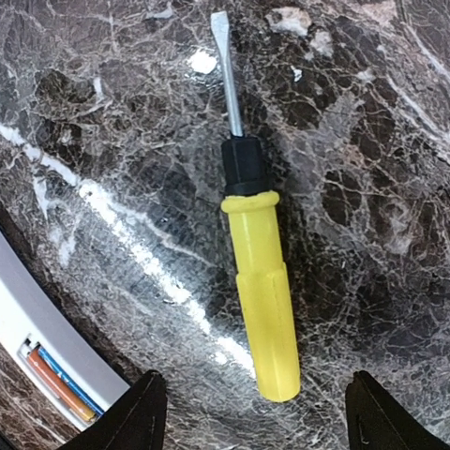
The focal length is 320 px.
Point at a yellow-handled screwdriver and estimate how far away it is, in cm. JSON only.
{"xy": [249, 203], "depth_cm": 9.9}
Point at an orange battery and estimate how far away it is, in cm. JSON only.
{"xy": [41, 367], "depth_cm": 11.9}
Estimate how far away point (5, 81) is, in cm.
11.9
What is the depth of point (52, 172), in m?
0.12
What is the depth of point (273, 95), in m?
0.11
